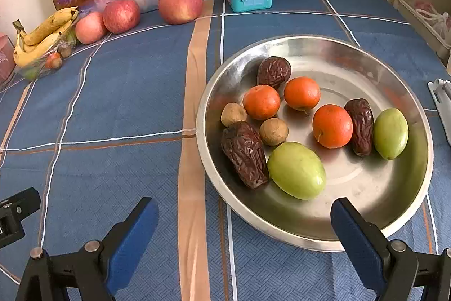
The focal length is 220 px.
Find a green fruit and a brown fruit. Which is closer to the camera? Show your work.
Green fruit: pixel (295, 167), depth ≈ 16.0 cm
Brown fruit: pixel (275, 70), depth ≈ 21.9 cm
Depths: 16.0 < 21.9
Closer: green fruit
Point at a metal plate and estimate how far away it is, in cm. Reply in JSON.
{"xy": [387, 192], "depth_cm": 17.0}
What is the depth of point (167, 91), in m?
0.25
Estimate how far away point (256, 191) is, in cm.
17.9
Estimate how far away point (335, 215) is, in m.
0.10
